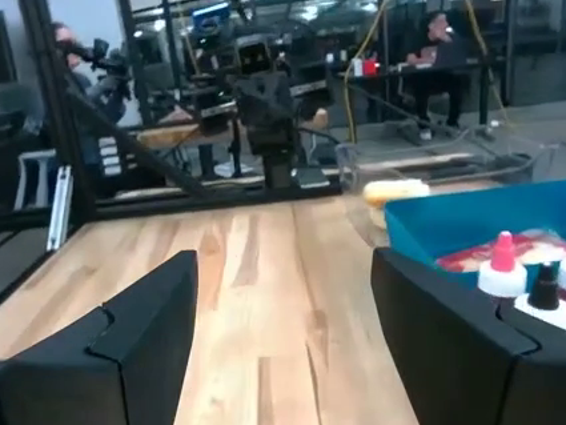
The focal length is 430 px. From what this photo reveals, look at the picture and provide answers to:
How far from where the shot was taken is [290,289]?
484 mm

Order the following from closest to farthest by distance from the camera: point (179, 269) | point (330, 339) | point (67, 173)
point (179, 269) < point (330, 339) < point (67, 173)

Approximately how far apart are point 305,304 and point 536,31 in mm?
5028

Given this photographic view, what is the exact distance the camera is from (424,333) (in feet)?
0.28

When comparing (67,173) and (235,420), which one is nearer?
(235,420)

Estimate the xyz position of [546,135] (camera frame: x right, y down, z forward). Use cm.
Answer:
(239.8, -70.8, 407.1)

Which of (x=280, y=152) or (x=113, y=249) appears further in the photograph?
(x=280, y=152)

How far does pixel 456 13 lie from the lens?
166.98 inches

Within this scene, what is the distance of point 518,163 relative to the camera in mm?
765

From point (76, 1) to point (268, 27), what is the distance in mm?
3643

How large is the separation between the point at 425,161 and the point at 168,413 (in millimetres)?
890

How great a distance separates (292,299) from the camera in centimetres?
46.6

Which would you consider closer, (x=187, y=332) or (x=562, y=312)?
(x=187, y=332)

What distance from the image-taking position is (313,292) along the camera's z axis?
0.47m

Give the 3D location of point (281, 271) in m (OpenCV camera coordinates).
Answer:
(-0.003, 0.070, 0.527)

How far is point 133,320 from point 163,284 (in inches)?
0.60

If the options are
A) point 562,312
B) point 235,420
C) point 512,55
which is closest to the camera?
point 562,312

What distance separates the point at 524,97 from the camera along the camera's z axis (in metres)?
4.56

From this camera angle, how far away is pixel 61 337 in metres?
0.06

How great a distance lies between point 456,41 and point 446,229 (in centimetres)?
430.0

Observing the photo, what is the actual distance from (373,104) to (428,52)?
2.295ft

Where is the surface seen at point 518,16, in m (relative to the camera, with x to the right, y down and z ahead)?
(2.327, -1.942, 4.358)

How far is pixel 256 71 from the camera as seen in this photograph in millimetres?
584
